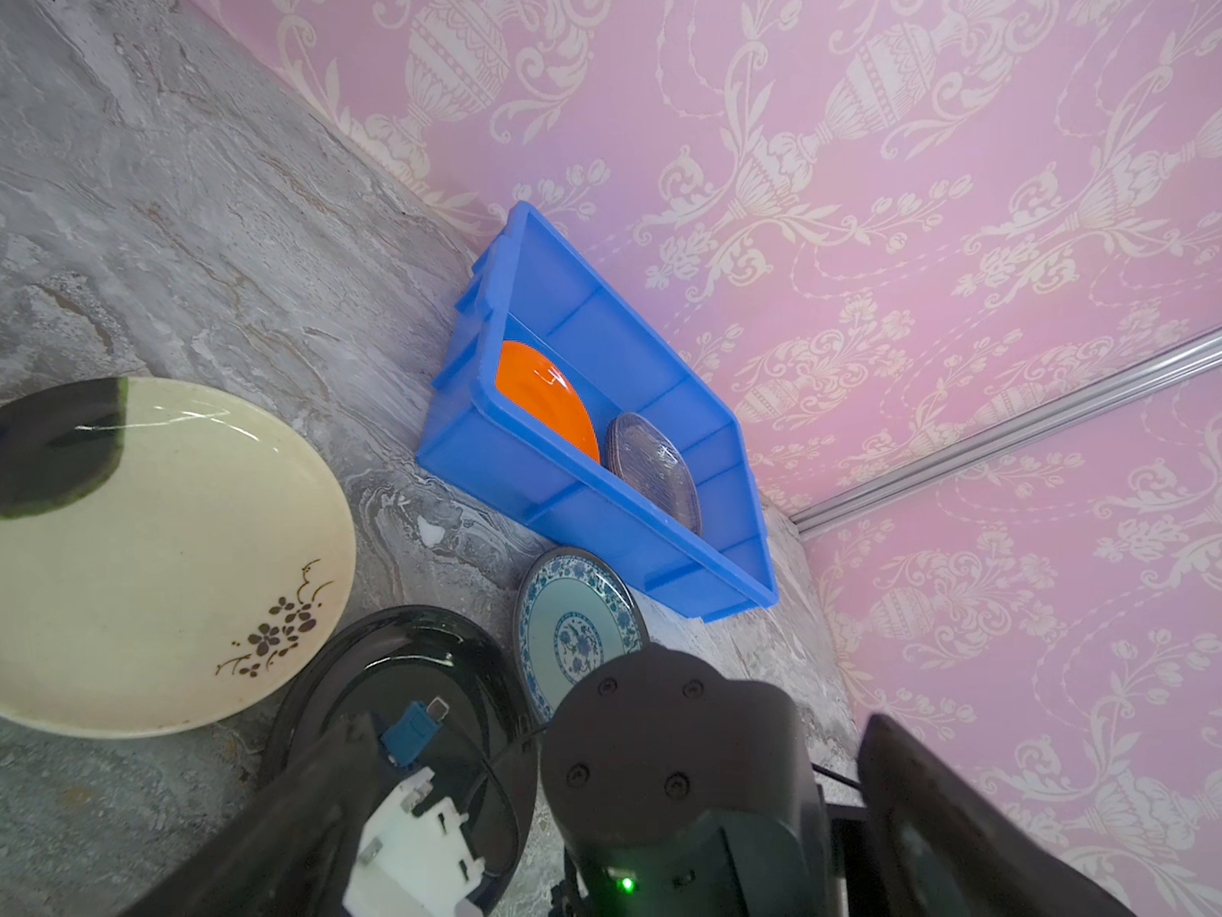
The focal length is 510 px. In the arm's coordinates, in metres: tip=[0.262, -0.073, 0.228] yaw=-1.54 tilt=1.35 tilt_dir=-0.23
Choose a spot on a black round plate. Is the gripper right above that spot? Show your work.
Black round plate: at (398, 658)
Where the gripper would land: (194, 865)
Offset right in the picture ≈ 0.051 m
Offset up in the picture ≈ 0.088 m
Picture right, in the arm's axes = (cos(yaw), sin(yaw)) = (cos(-1.54), sin(-1.54)) = (0.031, -1.000)
Picture up, in the arm's axes = (-sin(yaw), cos(yaw)) = (1.000, 0.031)
Move = offset right * picture right + offset up * picture up = 0.051 * (0.031, -1.000) + 0.088 * (1.000, 0.031) = (0.090, -0.048) m
Target = tip + move = (0.262, -0.073) + (0.090, -0.048) = (0.352, -0.121) m
Length of the move = sqrt(0.090^2 + (-0.048)^2) = 0.102 m
Lined up (within 0.02 m)? 0.102 >= 0.02, so no
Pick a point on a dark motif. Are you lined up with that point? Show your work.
Dark motif: at (43, 453)
Where the gripper would land: (194, 865)
Offset right in the picture ≈ -0.119 m
Offset up in the picture ≈ 0.115 m
Picture right, in the arm's axes = (cos(yaw), sin(yaw)) = (cos(-1.54), sin(-1.54)) = (0.031, -1.000)
Picture up, in the arm's axes = (-sin(yaw), cos(yaw)) = (1.000, 0.031)
Move = offset right * picture right + offset up * picture up = -0.119 * (0.031, -1.000) + 0.115 * (1.000, 0.031) = (0.111, 0.123) m
Target = tip + move = (0.262, -0.073) + (0.111, 0.123) = (0.373, 0.050) m
Length of the move = sqrt(0.111^2 + 0.123^2) = 0.166 m
Lined up (within 0.02 m)? 0.166 >= 0.02, so no
